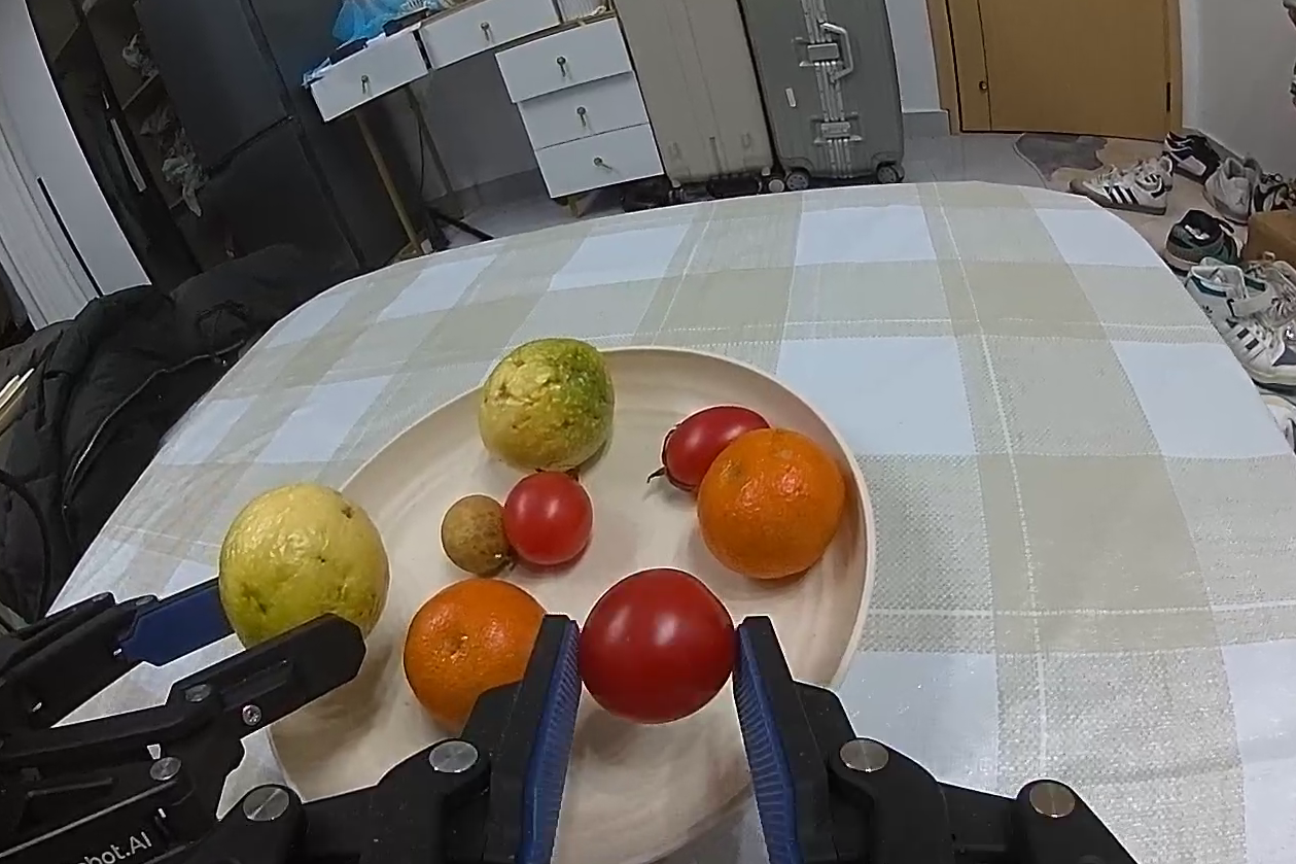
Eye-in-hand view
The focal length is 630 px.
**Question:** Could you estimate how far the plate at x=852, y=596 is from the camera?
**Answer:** 145mm.

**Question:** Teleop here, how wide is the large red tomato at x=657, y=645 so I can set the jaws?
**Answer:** 30mm.

